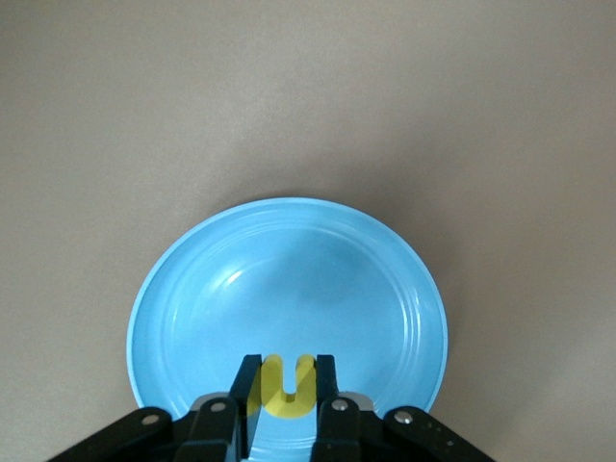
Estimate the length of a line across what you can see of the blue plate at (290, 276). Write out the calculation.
Real size ≈ 18.7 cm
Opposite edges: (133, 308), (442, 306)
Apparent size = √((442 − 133)² + (308 − 306)²) = 309 px
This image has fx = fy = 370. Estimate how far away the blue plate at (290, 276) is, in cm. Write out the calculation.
Distance from the camera = focal length × real size ÷ apparent size = 370 × 18.7 ÷ 309 = 22.4 cm
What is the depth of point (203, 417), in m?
0.11
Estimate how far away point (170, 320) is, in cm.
23.2
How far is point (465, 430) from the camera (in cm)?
27.6
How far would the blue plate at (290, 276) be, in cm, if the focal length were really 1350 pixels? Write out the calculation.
Distance from the camera = focal length × real size ÷ apparent size = 1350 × 18.7 ÷ 309 = 81.7 cm
